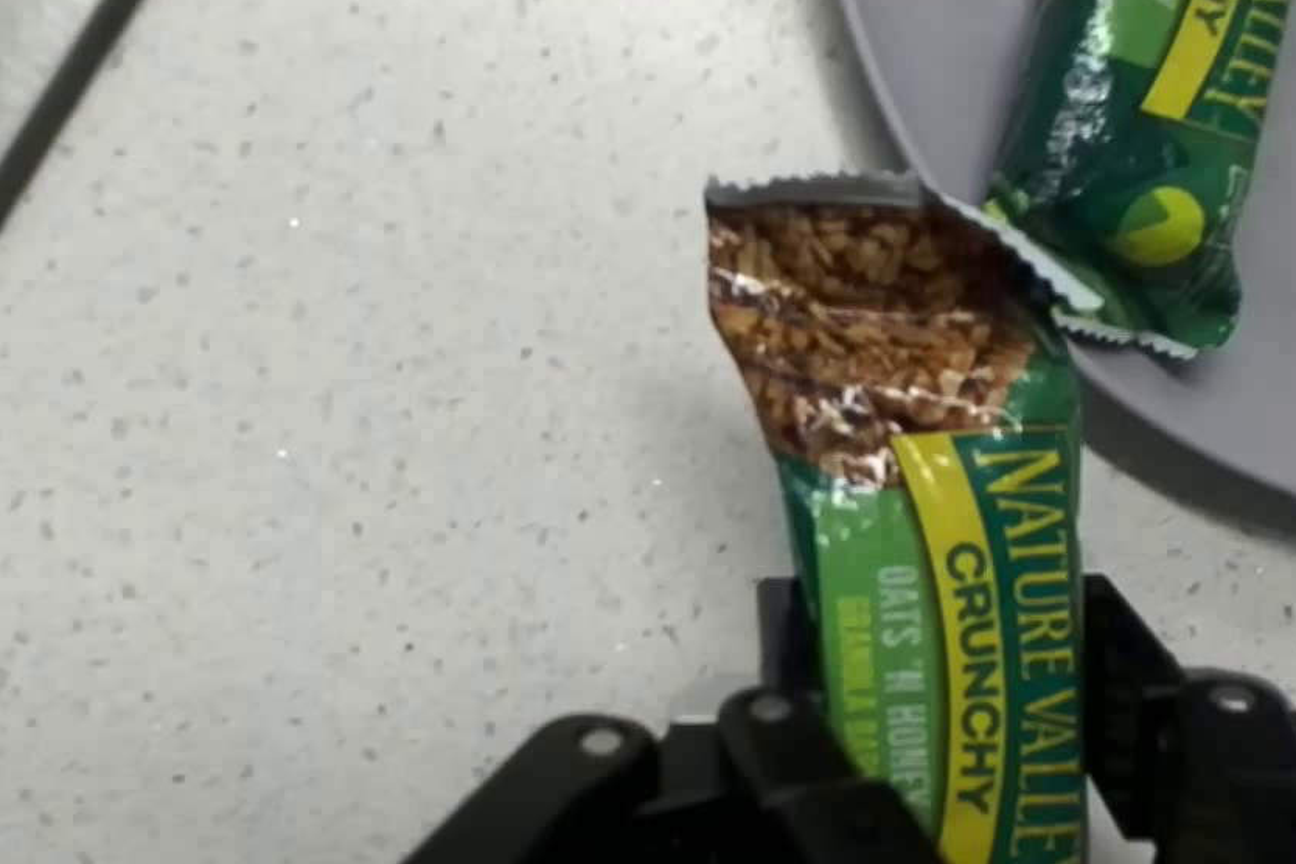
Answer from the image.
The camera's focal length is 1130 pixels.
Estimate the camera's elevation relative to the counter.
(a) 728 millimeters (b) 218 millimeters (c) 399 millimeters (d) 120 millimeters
b
